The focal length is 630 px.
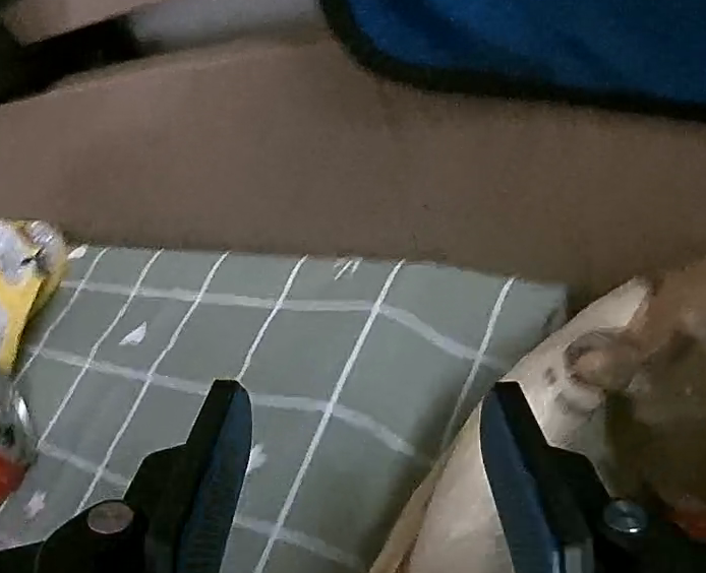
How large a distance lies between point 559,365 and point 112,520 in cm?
14.5

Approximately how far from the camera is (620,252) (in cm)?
22.1

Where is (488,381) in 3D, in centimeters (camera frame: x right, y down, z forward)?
(5.2, 3.7, 23.5)

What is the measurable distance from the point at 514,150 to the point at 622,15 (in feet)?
0.219

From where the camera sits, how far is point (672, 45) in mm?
148

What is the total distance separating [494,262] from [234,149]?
11.9cm

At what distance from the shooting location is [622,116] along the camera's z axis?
0.180 metres

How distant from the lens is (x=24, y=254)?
301 millimetres

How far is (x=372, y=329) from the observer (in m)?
0.246

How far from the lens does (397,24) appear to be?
0.563ft

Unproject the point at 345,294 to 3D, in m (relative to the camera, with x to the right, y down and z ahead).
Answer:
(-0.003, 0.003, 0.265)

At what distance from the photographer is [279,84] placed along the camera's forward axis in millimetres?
224

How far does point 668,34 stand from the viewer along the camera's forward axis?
5.76 inches

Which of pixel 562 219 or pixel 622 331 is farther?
pixel 562 219

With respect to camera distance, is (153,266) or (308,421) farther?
(153,266)

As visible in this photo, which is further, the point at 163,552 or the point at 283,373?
the point at 283,373

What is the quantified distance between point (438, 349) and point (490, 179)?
0.068 metres

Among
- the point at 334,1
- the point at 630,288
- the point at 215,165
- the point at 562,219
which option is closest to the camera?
the point at 334,1

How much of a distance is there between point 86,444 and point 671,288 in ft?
0.797

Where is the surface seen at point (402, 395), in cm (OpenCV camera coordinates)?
(1.8, 4.0, 22.8)

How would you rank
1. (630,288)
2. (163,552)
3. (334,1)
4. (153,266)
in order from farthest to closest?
(153,266) → (630,288) → (334,1) → (163,552)

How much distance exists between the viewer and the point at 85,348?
30.0 centimetres

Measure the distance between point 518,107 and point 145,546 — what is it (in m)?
0.170
